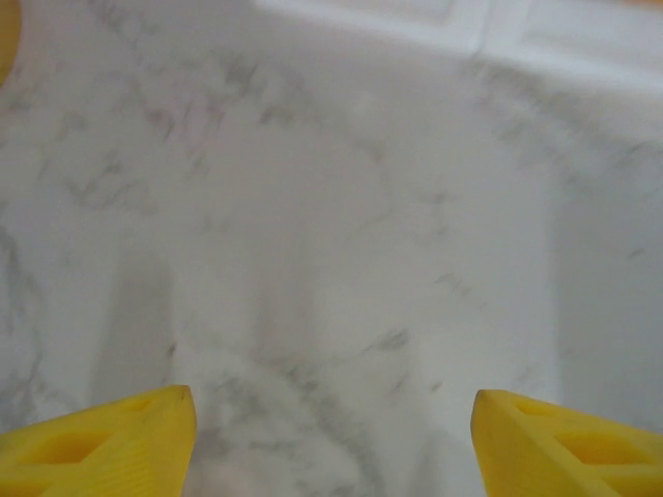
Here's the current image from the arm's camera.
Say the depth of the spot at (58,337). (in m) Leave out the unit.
0.235
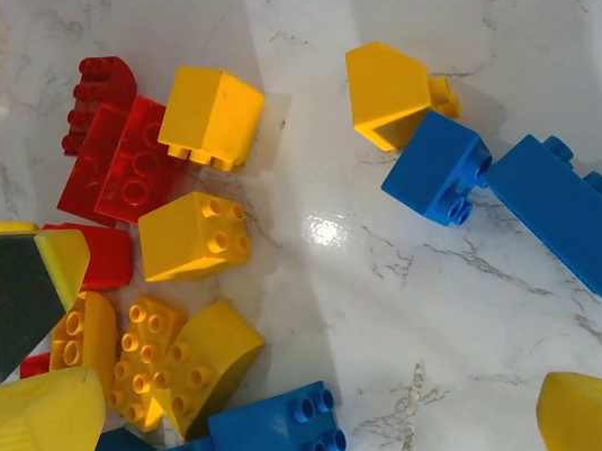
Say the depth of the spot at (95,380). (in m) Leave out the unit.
0.095
